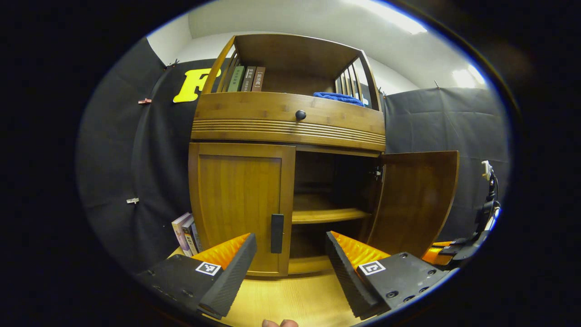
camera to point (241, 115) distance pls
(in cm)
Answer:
Roughly 34.0 cm from the viewpoint.
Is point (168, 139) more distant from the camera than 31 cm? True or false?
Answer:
true
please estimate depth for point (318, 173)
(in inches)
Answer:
Depth: 30.1 in.
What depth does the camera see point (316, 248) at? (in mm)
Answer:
Around 603 mm.
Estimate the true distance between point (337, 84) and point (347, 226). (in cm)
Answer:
Close to 90.9 cm.
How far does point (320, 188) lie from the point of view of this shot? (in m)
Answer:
Point (320, 188) sits about 0.763 m away.
